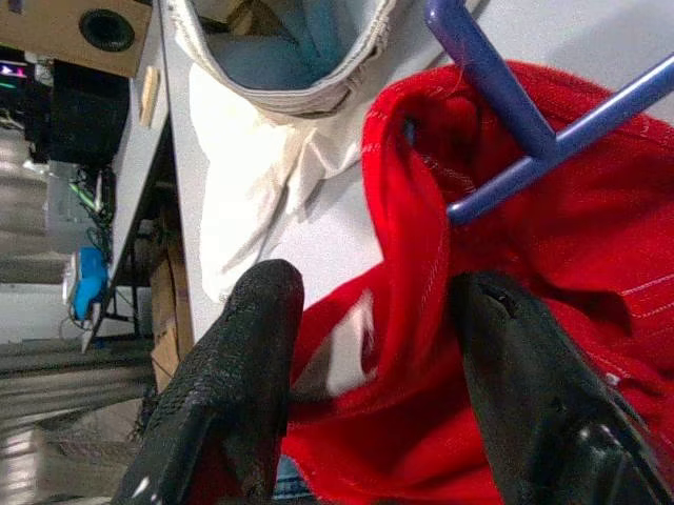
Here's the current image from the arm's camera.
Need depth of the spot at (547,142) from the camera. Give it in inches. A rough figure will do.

4 in

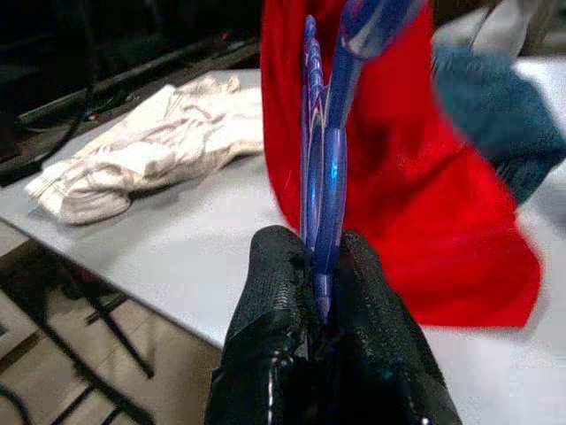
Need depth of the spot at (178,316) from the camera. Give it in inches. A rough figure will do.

13 in

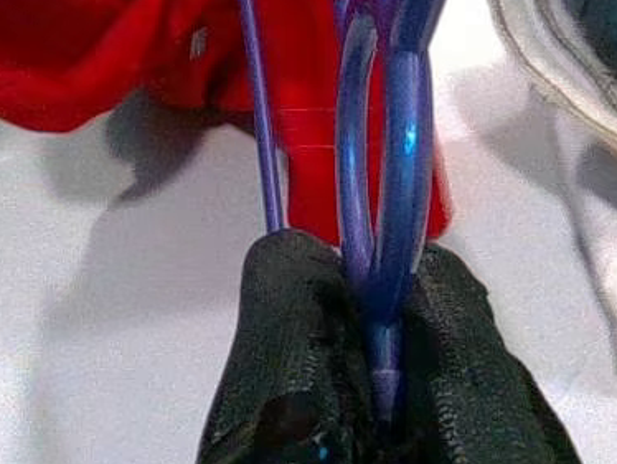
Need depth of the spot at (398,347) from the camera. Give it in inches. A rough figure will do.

3 in

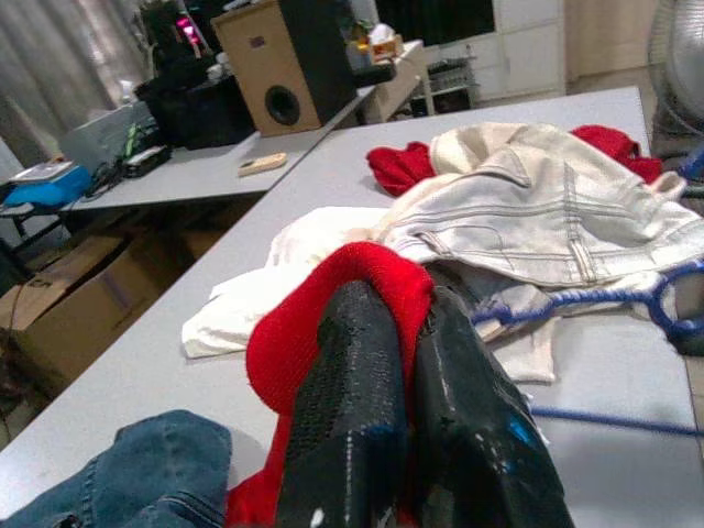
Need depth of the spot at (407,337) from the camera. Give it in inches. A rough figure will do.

3 in

